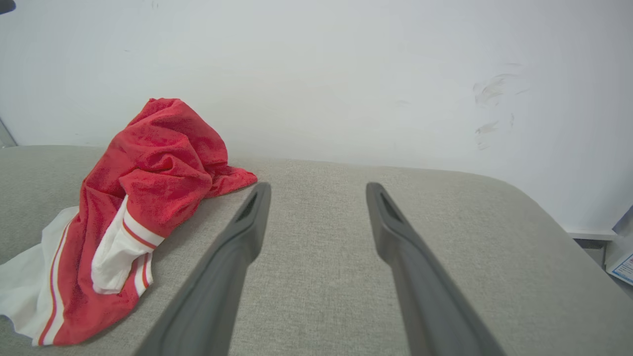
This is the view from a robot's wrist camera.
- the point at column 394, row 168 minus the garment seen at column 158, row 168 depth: 18.5 cm.
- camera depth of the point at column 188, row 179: 26.2 cm.
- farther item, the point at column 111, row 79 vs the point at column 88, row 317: The point at column 111, row 79.
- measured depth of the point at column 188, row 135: 28.0 cm.
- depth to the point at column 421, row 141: 58.7 cm.
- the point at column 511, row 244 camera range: 27.8 cm.
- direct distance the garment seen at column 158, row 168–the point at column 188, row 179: 3.0 cm.
